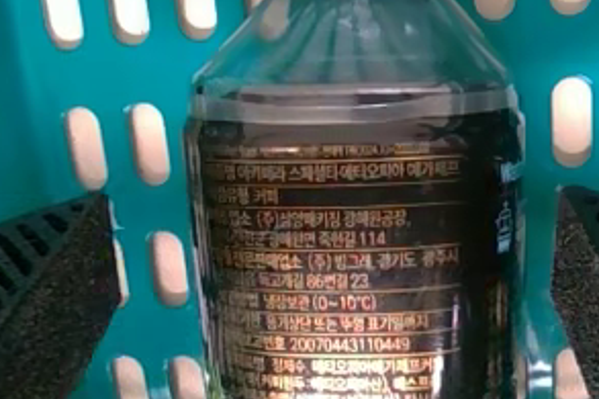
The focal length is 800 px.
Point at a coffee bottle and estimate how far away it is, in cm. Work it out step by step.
Location: (356, 352)
Opposite edges: (195, 248), (522, 248)
Size in pixels = 522 - 195 = 327 px
True size ~ 6.3 cm
Depth = focal length * true size / size in pixels = 800 * 6.3 / 327 = 15.4 cm
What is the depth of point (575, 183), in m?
0.208
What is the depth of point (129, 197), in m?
0.221
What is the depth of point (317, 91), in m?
0.140
